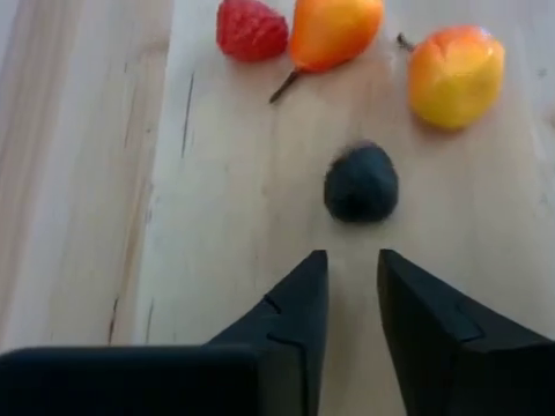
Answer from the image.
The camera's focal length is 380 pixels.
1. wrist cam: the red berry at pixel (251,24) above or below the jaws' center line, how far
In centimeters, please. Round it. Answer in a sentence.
To line the gripper up with the red berry at pixel (251,24) in its own frame, it must move 7cm up.
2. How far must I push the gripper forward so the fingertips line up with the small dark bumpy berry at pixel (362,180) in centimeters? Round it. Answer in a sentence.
In the pointing direction, the distance still to close between the jaws and the small dark bumpy berry at pixel (362,180) is 1cm.
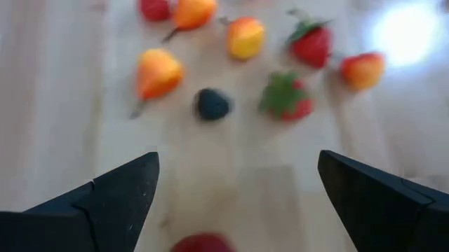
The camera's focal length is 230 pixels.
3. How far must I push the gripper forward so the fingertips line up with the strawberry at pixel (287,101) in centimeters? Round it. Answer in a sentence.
In the pointing direction, the distance still to close between the jaws and the strawberry at pixel (287,101) is 5cm.
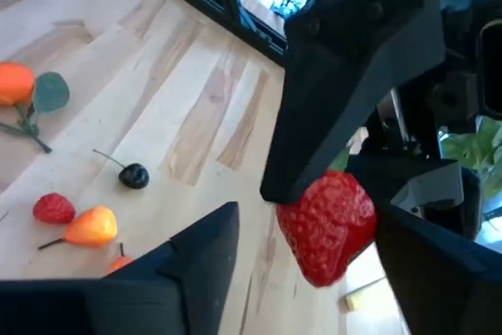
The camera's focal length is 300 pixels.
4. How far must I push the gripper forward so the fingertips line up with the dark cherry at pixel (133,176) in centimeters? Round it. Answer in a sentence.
In the pointing direction, the distance still to close between the jaws and the dark cherry at pixel (133,176) is 16cm.
